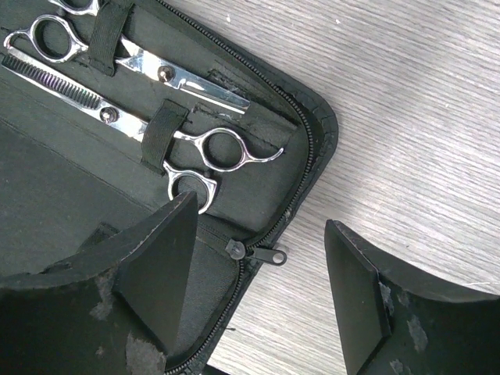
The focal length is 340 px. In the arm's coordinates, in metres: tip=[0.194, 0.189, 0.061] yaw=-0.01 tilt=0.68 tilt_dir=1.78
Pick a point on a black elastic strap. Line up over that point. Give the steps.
Black elastic strap: pixel (169, 119)
Spot straight below the gripper: (272, 200)
Offset right in the picture ~ -0.058 m
Offset up in the picture ~ 0.045 m
Picture right, in the arm's axes = (cos(yaw), sin(yaw)) = (cos(-0.01), sin(-0.01)) = (1.000, -0.010)
Picture up, in the arm's axes = (-sin(yaw), cos(yaw)) = (0.010, 1.000)
Move = offset right * picture right + offset up * picture up = -0.058 * (1.000, -0.010) + 0.045 * (0.010, 1.000) = (-0.058, 0.046) m
Goal = tip + move = (0.194, 0.189) + (-0.058, 0.046) = (0.136, 0.235) m
Distance to move = sqrt((-0.058)**2 + 0.046**2) = 0.074 m
Lined up to begin with (within 0.02 m)? 0.074 >= 0.02, so no
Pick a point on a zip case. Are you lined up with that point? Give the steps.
Zip case: pixel (49, 183)
Spot straight below the gripper: (272, 200)
Offset right in the picture ~ -0.133 m
Offset up in the picture ~ 0.008 m
Picture right, in the arm's axes = (cos(yaw), sin(yaw)) = (cos(-0.01), sin(-0.01)) = (1.000, -0.010)
Picture up, in the arm's axes = (-sin(yaw), cos(yaw)) = (0.010, 1.000)
Move = offset right * picture right + offset up * picture up = -0.133 * (1.000, -0.010) + 0.008 * (0.010, 1.000) = (-0.133, 0.009) m
Goal = tip + move = (0.194, 0.189) + (-0.133, 0.009) = (0.061, 0.198) m
Distance to move = sqrt((-0.133)**2 + 0.009**2) = 0.133 m
Lined up (within 0.02 m)? 0.133 >= 0.02, so no
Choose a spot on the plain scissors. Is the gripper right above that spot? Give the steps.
Plain scissors: pixel (144, 62)
Spot straight below the gripper: (272, 200)
Offset right in the picture ~ -0.070 m
Offset up in the picture ~ 0.075 m
Picture right, in the arm's axes = (cos(yaw), sin(yaw)) = (cos(-0.01), sin(-0.01)) = (1.000, -0.010)
Picture up, in the arm's axes = (-sin(yaw), cos(yaw)) = (0.010, 1.000)
Move = offset right * picture right + offset up * picture up = -0.070 * (1.000, -0.010) + 0.075 * (0.010, 1.000) = (-0.069, 0.076) m
Goal = tip + move = (0.194, 0.189) + (-0.069, 0.076) = (0.125, 0.265) m
Distance to move = sqrt((-0.069)**2 + 0.076**2) = 0.103 m
Lined up (within 0.02 m)? 0.103 >= 0.02, so no
